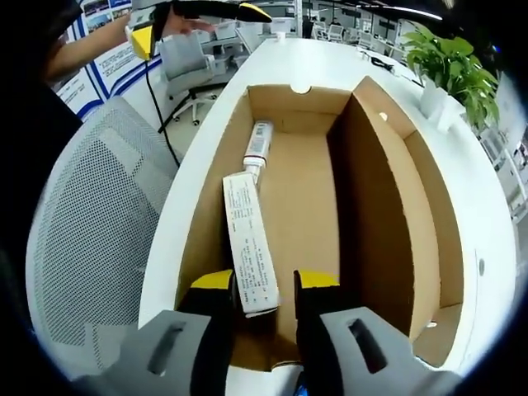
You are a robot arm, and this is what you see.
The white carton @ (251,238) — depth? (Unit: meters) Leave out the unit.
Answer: 0.12
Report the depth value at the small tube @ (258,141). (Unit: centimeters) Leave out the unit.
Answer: 23
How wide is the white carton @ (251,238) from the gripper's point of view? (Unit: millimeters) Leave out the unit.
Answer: 26
